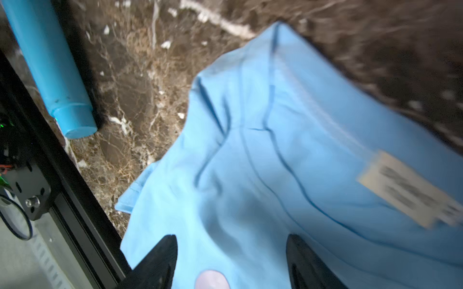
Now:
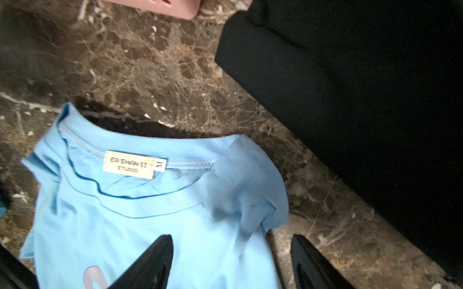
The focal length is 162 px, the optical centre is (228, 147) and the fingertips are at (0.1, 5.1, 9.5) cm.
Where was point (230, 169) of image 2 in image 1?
out of view
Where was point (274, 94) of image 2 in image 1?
out of view
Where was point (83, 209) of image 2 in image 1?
[242, 200]
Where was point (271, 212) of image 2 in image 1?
out of view
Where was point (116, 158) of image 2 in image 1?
[394, 171]
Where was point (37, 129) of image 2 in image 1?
[180, 43]
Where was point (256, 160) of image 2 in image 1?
out of view
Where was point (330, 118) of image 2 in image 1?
out of view
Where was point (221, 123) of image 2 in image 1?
out of view
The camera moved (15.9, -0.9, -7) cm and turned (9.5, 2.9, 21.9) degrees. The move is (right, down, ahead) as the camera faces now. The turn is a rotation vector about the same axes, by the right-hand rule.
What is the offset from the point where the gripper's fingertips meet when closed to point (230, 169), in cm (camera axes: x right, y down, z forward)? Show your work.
Same point in image 1: out of view, so can't triangulate
Estimated depth ≈ 12.5 cm
Right of the camera ≈ 0.1 cm
Down from the camera ≈ 1.5 cm
From the fingertips = (right, down, depth) - fingertips = (0.1, 1.5, 12.5) - (0.1, 5.1, 9.5) = (0.0, -3.6, 3.0) cm
If I closed now, would that point be between the fingertips? no
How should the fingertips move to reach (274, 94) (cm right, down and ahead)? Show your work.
Same point in image 1: out of view, so can't triangulate
Estimated depth ≈ 12.1 cm
Right of the camera ≈ 3.4 cm
Down from the camera ≈ -3.7 cm
From the fingertips = (right, down, depth) - fingertips = (3.4, -3.7, 12.1) - (0.1, 5.1, 9.5) = (3.3, -8.8, 2.6) cm
If I closed now, would that point be between the fingertips? no
